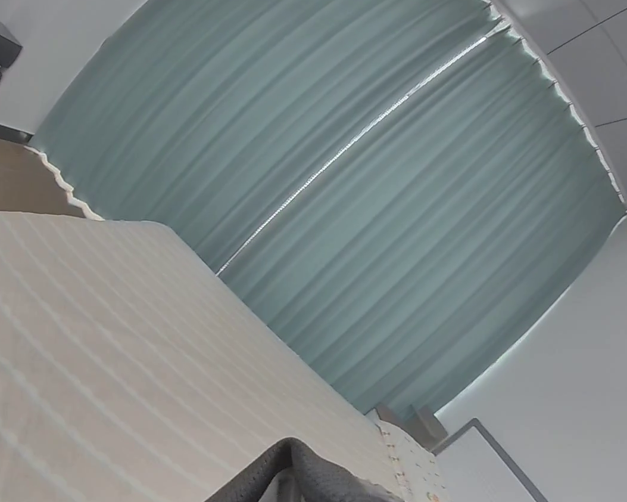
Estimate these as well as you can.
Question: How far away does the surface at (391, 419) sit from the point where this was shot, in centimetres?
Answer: 175 centimeters

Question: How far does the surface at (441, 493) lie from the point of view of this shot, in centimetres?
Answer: 104 centimeters

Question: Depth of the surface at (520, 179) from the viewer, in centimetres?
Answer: 178 centimeters

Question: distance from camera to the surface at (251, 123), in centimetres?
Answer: 172 centimeters

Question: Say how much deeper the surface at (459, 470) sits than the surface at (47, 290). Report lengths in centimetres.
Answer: 81 centimeters

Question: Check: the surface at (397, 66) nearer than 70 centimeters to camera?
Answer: no

